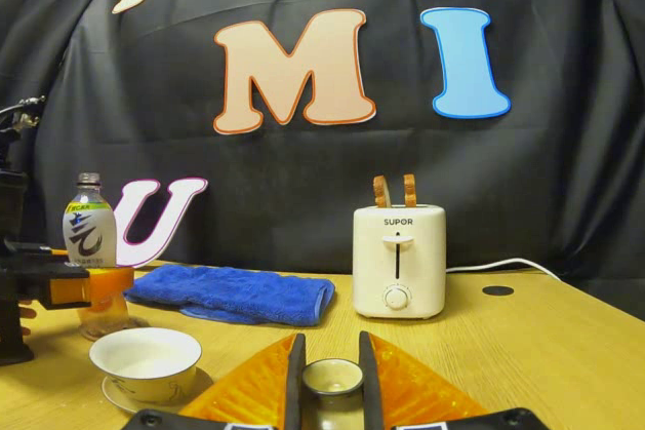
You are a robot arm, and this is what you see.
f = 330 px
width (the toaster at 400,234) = 12.4 centimeters
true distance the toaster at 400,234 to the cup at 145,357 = 32.7 centimeters
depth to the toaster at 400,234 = 41.2 centimeters
